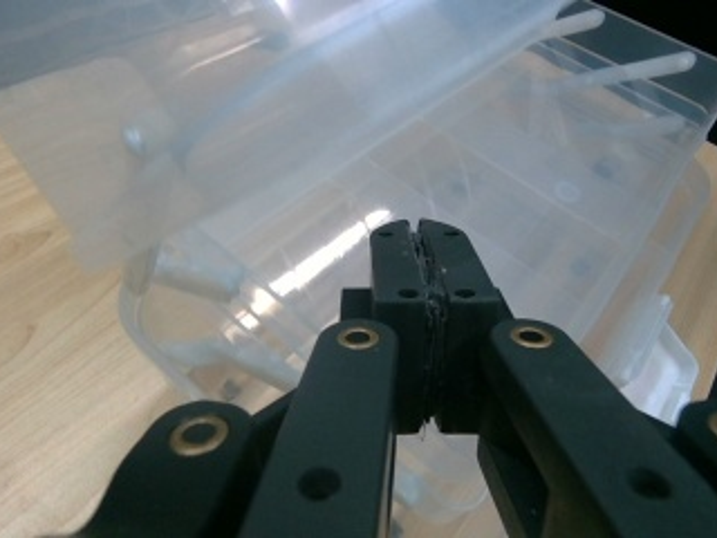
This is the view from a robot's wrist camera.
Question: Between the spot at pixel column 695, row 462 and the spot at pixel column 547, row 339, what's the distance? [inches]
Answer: around 1.0 in

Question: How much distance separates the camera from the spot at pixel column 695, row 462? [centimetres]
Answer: around 5.5 cm

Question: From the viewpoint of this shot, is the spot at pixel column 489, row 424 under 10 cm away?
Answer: yes

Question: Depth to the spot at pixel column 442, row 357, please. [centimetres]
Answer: around 8.8 cm

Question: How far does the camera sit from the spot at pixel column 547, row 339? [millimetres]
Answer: around 76 mm

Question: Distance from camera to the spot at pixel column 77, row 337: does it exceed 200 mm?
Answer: yes

